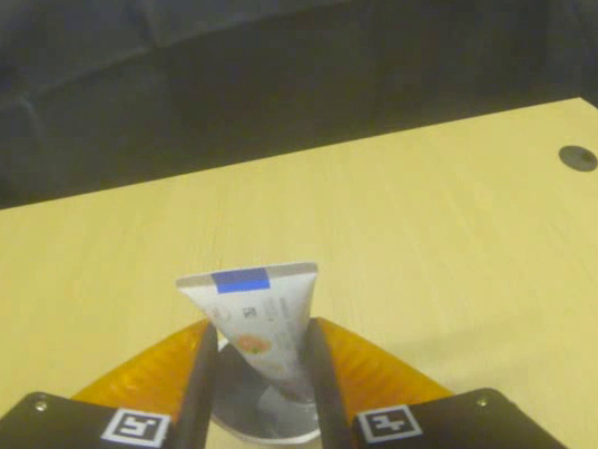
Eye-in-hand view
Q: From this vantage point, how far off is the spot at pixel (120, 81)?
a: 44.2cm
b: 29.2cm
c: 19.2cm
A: a: 44.2cm
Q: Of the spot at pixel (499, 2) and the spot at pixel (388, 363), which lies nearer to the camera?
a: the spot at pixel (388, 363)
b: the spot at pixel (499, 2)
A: a: the spot at pixel (388, 363)
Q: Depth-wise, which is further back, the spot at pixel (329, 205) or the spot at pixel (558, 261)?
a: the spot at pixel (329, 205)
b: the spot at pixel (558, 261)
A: a: the spot at pixel (329, 205)
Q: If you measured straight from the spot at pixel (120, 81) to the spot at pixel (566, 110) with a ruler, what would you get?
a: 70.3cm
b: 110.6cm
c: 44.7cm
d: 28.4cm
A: a: 70.3cm
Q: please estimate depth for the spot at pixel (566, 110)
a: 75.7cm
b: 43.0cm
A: b: 43.0cm
